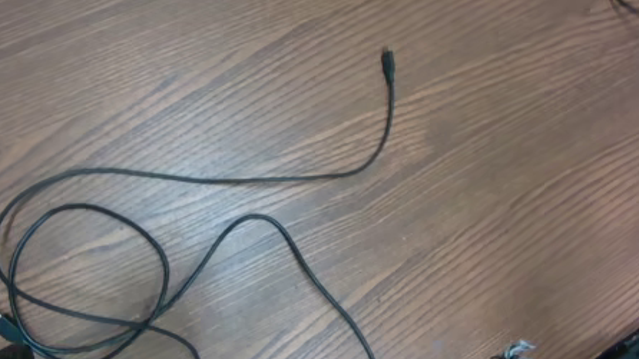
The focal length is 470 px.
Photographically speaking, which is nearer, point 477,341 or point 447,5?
point 477,341

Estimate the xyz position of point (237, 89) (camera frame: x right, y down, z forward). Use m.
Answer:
(-0.088, -0.095, 0.492)

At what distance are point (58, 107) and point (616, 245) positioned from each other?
2.125 feet

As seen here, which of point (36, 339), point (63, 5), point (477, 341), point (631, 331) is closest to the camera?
point (36, 339)

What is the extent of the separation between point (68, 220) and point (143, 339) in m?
0.135

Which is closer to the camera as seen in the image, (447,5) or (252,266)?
(252,266)

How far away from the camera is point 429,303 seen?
509 mm

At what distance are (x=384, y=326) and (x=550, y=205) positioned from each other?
250mm

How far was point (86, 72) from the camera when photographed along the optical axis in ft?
1.481

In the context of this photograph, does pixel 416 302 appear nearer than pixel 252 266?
No

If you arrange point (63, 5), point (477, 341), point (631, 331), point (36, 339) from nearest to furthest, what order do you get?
point (36, 339)
point (63, 5)
point (477, 341)
point (631, 331)

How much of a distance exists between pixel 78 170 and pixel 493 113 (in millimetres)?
463

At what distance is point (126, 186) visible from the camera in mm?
443

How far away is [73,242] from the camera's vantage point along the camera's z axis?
420mm

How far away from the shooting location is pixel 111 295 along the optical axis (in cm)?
42.1

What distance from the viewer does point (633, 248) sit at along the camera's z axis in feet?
1.954

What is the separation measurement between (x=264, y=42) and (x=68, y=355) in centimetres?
37.2

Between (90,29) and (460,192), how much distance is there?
432 mm

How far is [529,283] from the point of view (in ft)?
1.795

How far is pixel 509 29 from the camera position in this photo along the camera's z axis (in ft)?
1.968

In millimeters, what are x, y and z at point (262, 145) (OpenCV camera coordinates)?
(-60, -35, 488)

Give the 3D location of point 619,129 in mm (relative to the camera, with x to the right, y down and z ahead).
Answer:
(369, -61, 619)

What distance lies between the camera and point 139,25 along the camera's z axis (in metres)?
0.475
